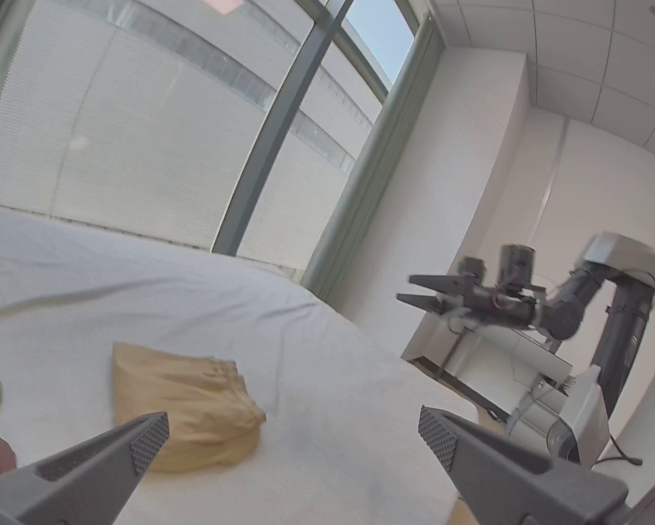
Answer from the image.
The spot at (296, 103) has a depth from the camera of 143.0 centimeters.
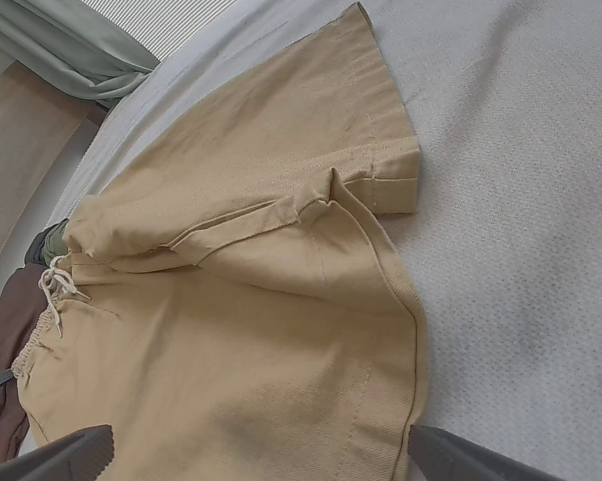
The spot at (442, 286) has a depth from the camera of 11.2 centimeters.
